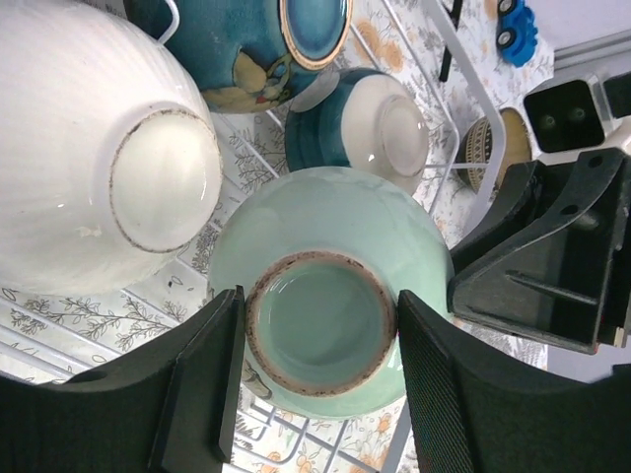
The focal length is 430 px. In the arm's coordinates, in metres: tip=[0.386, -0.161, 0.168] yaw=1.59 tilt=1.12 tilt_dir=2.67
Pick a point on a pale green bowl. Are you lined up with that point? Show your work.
Pale green bowl: pixel (329, 241)
Spot straight below the gripper: (321, 294)
Offset right in the image ≈ -0.001 m
Offset up in the image ≈ 0.018 m
Image right, in the arm's axes = (cos(yaw), sin(yaw)) = (cos(1.59), sin(1.59)) = (-0.019, 1.000)
Image up, in the arm's axes = (-sin(yaw), cos(yaw)) = (-1.000, -0.019)
Move = offset right · image right + offset up · image up = -0.001 · (-0.019, 1.000) + 0.018 · (-1.000, -0.019) = (-0.018, -0.001) m
Target = tip + move = (0.386, -0.161) + (-0.018, -0.001) = (0.368, -0.162) m
Length of the move = √((-0.018)² + (-0.001)²) = 0.018 m
Lined up (within 0.02 m)? 0.018 < 0.02, so yes
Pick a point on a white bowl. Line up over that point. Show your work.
White bowl: pixel (65, 155)
Spot straight below the gripper: (321, 294)
Offset right in the image ≈ -0.071 m
Offset up in the image ≈ 0.044 m
Image right, in the arm's axes = (cos(yaw), sin(yaw)) = (cos(1.59), sin(1.59)) = (-0.019, 1.000)
Image up, in the arm's axes = (-sin(yaw), cos(yaw)) = (-1.000, -0.019)
Move = offset right · image right + offset up · image up = -0.071 · (-0.019, 1.000) + 0.044 · (-1.000, -0.019) = (-0.043, -0.072) m
Target = tip + move = (0.386, -0.161) + (-0.043, -0.072) = (0.343, -0.233) m
Length of the move = √((-0.043)² + (-0.072)²) = 0.084 m
Lined up to begin with (within 0.02 m)? 0.084 ≥ 0.02, so no
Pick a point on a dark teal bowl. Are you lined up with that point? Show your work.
Dark teal bowl: pixel (253, 46)
Spot straight below the gripper: (321, 294)
Offset right in the image ≈ 0.004 m
Offset up in the image ≈ 0.109 m
Image right, in the arm's axes = (cos(yaw), sin(yaw)) = (cos(1.59), sin(1.59)) = (-0.019, 1.000)
Image up, in the arm's axes = (-sin(yaw), cos(yaw)) = (-1.000, -0.019)
Move = offset right · image right + offset up · image up = 0.004 · (-0.019, 1.000) + 0.109 · (-1.000, -0.019) = (-0.109, 0.002) m
Target = tip + move = (0.386, -0.161) + (-0.109, 0.002) = (0.277, -0.159) m
Length of the move = √((-0.109)² + 0.002²) = 0.109 m
Lined up (within 0.02 m)? 0.109 ≥ 0.02, so no
